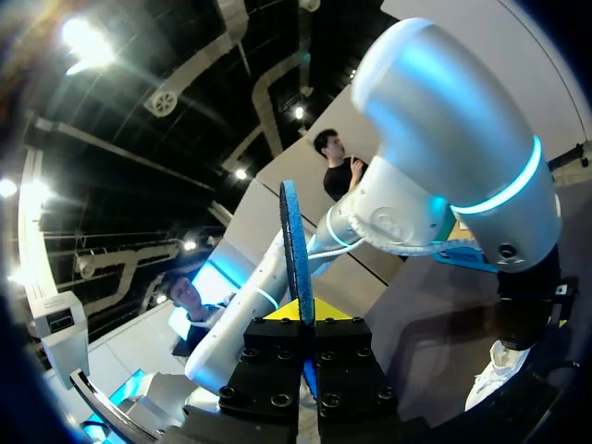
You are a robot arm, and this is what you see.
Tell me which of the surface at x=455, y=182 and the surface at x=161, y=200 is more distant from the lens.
The surface at x=161, y=200.
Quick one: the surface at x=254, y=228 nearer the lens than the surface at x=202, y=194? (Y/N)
Y.
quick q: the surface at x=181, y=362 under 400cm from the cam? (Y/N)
Y.
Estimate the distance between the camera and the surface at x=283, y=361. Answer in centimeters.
7cm.
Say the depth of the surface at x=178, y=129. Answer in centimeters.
289cm.
